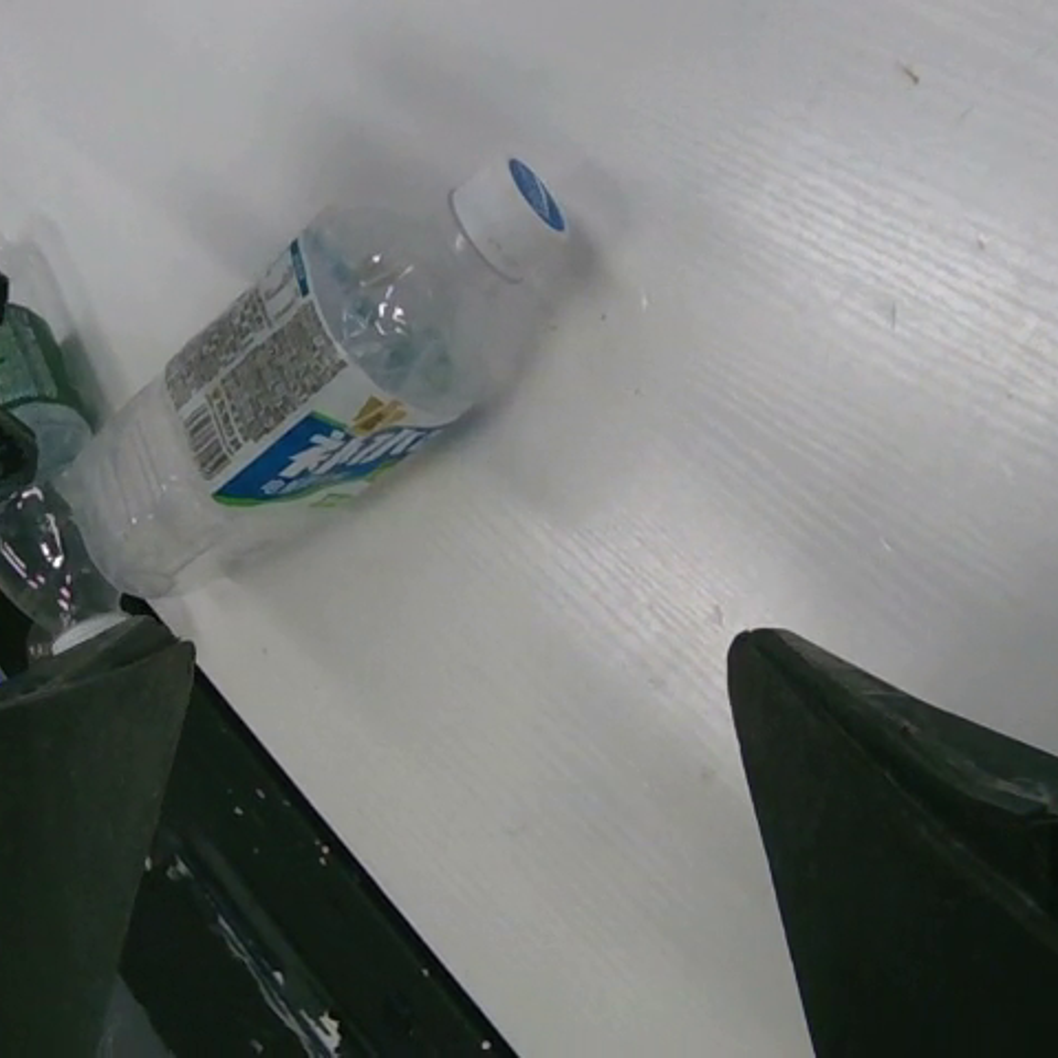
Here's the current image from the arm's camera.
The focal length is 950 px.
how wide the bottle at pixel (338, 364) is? 7.0 centimetres
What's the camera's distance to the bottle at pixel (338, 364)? 26.7 centimetres
